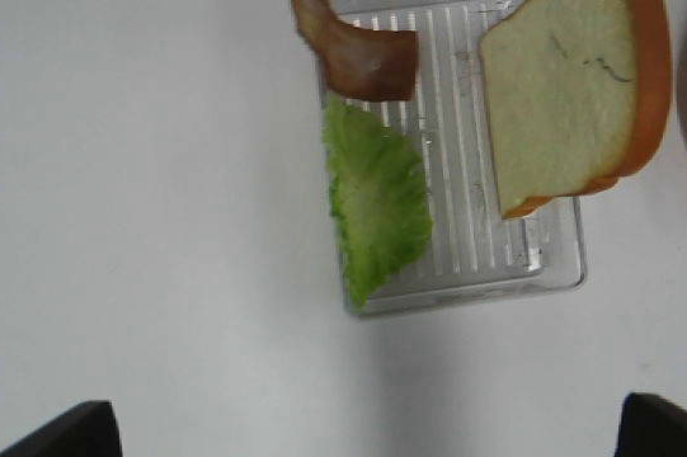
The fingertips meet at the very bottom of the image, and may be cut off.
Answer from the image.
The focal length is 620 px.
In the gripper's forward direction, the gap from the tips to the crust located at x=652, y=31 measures 6.5 inches.
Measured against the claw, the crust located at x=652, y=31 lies right.
